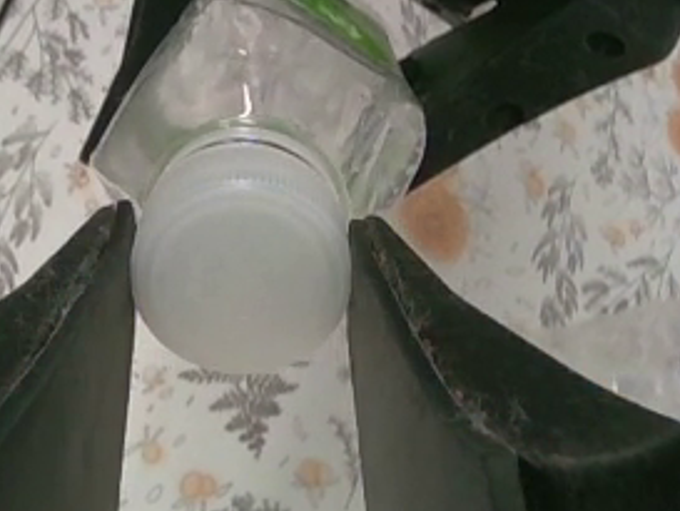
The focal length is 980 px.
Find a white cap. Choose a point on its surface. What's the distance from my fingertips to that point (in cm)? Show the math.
Where the fingertips would meet: pixel (242, 237), depth ≈ 14.9 cm
White cap: pixel (240, 250), depth ≈ 13.8 cm
Ahead = object depth − fingertip depth = 13.8 − 14.9 = -1.1 cm
Right of the fingertips ≈ 0.0 cm
Down from the fingertips ≈ 0.0 cm
Straight-line distance = √(ahead² + right² + down²) = √((-1.1)² + 0.0² + 0.0²) = 1.1 cm
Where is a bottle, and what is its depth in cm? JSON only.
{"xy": [267, 128], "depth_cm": 15.6}
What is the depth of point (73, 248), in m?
0.126
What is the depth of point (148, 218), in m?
0.142
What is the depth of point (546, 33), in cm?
19.3
